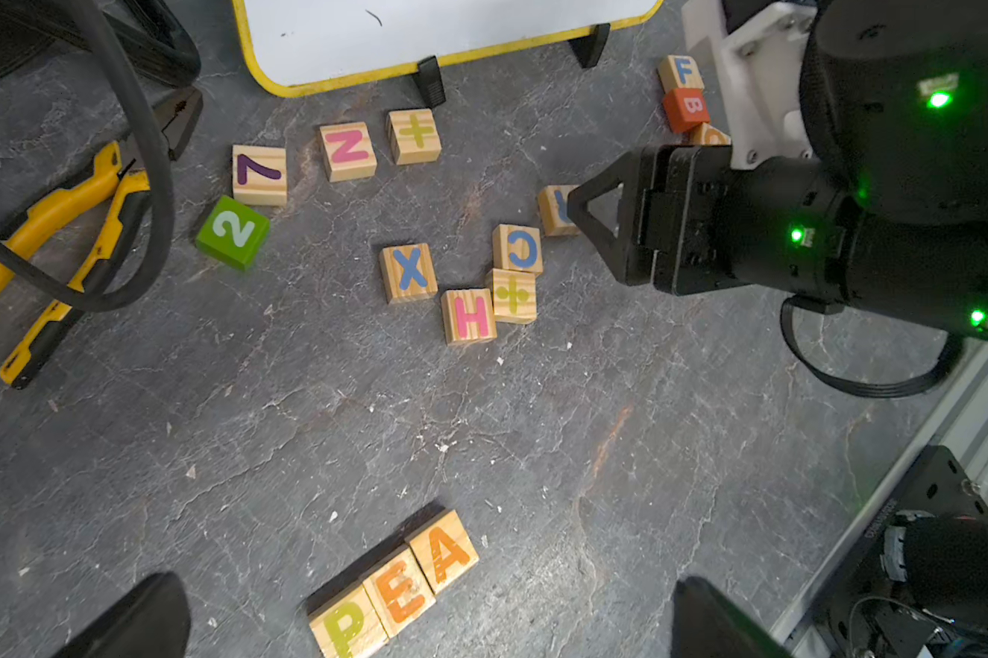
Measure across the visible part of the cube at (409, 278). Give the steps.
True size ≈ 3.2 cm
Endpoints: (404, 246), (414, 301)
Size in the image = sqrt((414 - 404)^2 + (301 - 246)^2) = 56 px
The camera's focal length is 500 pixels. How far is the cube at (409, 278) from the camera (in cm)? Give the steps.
Depth = focal length * true size / size in the image = 500 * 3.2 / 56 = 28.6 cm
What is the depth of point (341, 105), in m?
0.332
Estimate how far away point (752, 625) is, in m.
0.079
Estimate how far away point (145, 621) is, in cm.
8.4
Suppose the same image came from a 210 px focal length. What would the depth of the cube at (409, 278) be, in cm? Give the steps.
Depth = focal length * true size / size in the image = 210 * 3.2 / 56 = 12.0 cm
